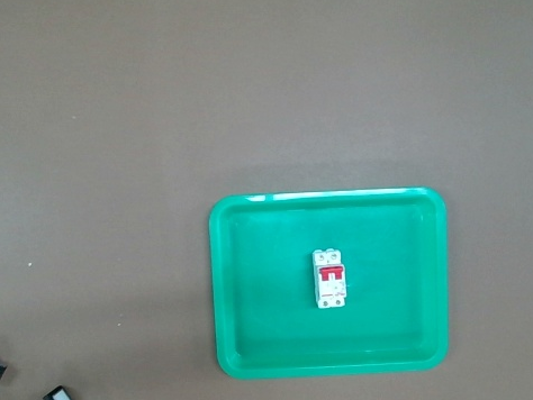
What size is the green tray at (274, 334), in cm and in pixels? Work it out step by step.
True size ≈ 33.0 cm
Opposite edges: (214, 288), (447, 277)
Size in the image = √((447 − 214)² + (288 − 277)²) = 233 px
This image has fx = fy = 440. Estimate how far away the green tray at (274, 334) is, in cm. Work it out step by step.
Distance = focal length × true size / size in the image = 440 × 33.0 / 233 = 62.3 cm
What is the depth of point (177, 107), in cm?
61.9
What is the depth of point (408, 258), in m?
0.638
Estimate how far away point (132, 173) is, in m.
0.628
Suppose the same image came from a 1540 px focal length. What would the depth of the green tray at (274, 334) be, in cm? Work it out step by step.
Distance = focal length × true size / size in the image = 1540 × 33.0 / 233 = 218.1 cm
